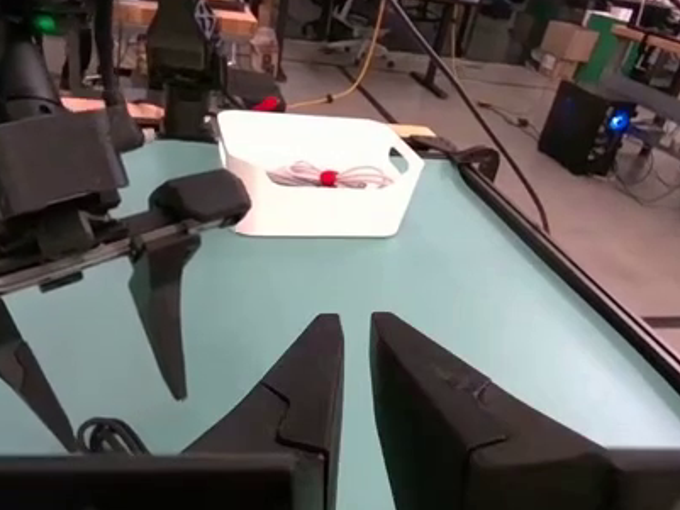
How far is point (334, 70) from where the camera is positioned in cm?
472.1

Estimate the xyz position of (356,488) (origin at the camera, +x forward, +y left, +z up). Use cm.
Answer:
(30.9, -0.9, -13.1)

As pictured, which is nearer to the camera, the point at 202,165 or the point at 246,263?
the point at 246,263

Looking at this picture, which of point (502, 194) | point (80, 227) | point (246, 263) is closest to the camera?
point (80, 227)

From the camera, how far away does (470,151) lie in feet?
2.545

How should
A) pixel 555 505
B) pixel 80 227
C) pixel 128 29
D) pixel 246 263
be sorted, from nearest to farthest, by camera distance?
pixel 555 505 → pixel 80 227 → pixel 246 263 → pixel 128 29

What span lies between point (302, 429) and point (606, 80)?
412.9cm

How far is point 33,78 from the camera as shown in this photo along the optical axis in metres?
0.253

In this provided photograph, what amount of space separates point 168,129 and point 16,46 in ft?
1.414

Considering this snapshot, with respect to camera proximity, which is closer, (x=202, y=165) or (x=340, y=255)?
(x=340, y=255)

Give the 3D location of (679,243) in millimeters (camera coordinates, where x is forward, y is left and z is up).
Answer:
(2902, -1739, 61)

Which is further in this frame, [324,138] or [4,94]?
[324,138]

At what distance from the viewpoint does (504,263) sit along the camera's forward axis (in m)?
0.569

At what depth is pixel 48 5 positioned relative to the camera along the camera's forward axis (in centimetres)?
24.7

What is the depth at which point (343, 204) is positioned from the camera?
0.528m

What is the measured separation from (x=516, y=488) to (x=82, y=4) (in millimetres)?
291

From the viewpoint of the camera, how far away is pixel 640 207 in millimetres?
3265

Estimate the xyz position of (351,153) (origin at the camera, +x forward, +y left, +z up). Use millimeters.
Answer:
(651, -13, 120)

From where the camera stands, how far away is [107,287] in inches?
16.51

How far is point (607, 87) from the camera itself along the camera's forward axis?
141.56 inches

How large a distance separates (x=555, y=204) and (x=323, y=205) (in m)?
2.815

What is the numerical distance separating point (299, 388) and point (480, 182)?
0.683m
